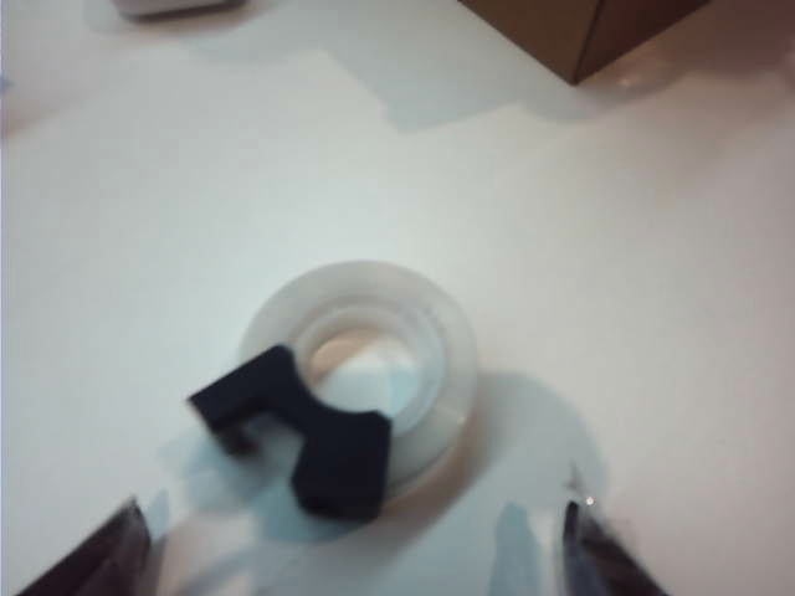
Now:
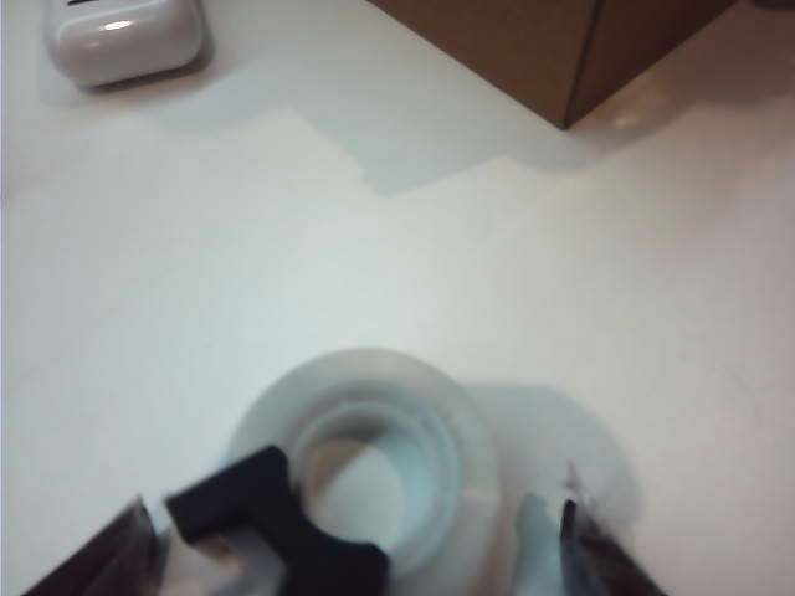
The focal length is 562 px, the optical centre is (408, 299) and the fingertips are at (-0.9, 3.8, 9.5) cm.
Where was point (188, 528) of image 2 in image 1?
[211, 417]
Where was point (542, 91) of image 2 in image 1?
[555, 48]
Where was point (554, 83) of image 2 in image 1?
[567, 42]
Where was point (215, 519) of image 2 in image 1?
[235, 409]
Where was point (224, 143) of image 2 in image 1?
[257, 77]
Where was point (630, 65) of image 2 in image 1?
[633, 33]
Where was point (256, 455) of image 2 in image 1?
[266, 352]
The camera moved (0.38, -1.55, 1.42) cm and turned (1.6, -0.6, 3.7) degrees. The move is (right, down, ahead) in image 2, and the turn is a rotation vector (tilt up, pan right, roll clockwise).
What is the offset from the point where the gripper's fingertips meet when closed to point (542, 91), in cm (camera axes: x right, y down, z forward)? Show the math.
Match in image 1: (555, 48)
Lens distortion: small
Without the rotation = (555, 48) rotated by (-1.6, 0.6, -3.7) degrees = (544, 57)
Shift in y = 57 - 91 = -34 px
Pixels from centre = 57 - 299 = -242 px
Depth = (focal length × move down - pixels from centre × move ahead) / shift = (562 × (-1.55) - (-242) × 1.42) / (-34) = (-871.1 - (-343.64)) / (-34) = -527.46 / (-34) = 15.5 cm
Right of the camera = (x - centre x) × depth / focal length = (542 - 408) × 15.5 / 562 = 3.7 cm
Down from the camera = (y - centre y) × depth / focal length = (91 - 299) × 15.5 / 562 = -5.7 cm
From the fingertips = (right, down, depth) - fingertips = (3.7, -5.7, 15.5) - (-0.9, 3.8, 9.5) = (4.6, -9.5, 6.0) cm
Between the fingers? no
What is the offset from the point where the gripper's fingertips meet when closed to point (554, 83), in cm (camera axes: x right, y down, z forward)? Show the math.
Match in image 1: (567, 42)
Lens distortion: small
Without the rotation = (567, 42) rotated by (-1.6, 0.6, -3.7) degrees = (555, 50)
Shift in y = 50 - 83 = -33 px
Pixels from centre = 50 - 299 = -249 px
Depth = (focal length × move down - pixels from centre × move ahead) / shift = (562 × (-1.55) - (-249) × 1.42) / (-33) = (-871.1 - (-353.58)) / (-33) = -517.52 / (-33) = 15.7 cm
Right of the camera = (x - centre x) × depth / focal length = (554 - 408) × 15.7 / 562 = 4.1 cm
Down from the camera = (y - centre y) × depth / focal length = (83 - 299) × 15.7 / 562 = -6.0 cm
From the fingertips = (right, down, depth) - fingertips = (4.1, -6.0, 15.7) - (-0.9, 3.8, 9.5) = (5.0, -9.8, 6.2) cm
Between the fingers? no
